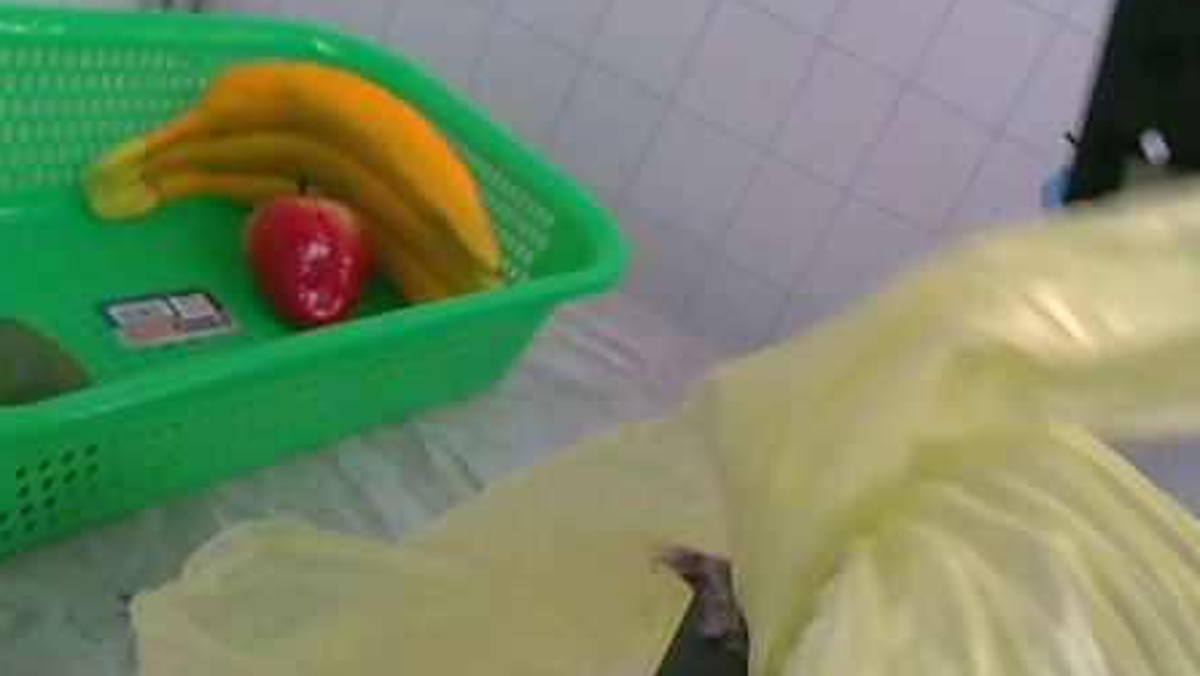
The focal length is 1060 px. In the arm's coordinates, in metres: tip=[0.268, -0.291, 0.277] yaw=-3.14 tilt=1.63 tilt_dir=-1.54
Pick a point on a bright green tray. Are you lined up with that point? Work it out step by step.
Bright green tray: at (49, 416)
Where the gripper would land if it went straight down: below the image
Gap right in the image ≈ -0.145 m
Gap up in the image ≈ 0.180 m
Image right, in the arm's axes = (cos(yaw), sin(yaw)) = (cos(-3.14), sin(-3.14)) = (-1.000, -0.002)
Image up, in the arm's axes = (-sin(yaw), cos(yaw)) = (0.002, -1.000)
Move = gap right * image right + gap up * image up = -0.145 * (-1.000, -0.002) + 0.180 * (0.002, -1.000) = (0.145, -0.180) m
Goal = tip + move = (0.268, -0.291) + (0.145, -0.180) = (0.413, -0.471) m
Distance to move = sqrt(0.145^2 + (-0.180)^2) = 0.231 m
Lined up (within 0.02 m)? 0.231 >= 0.02, so no
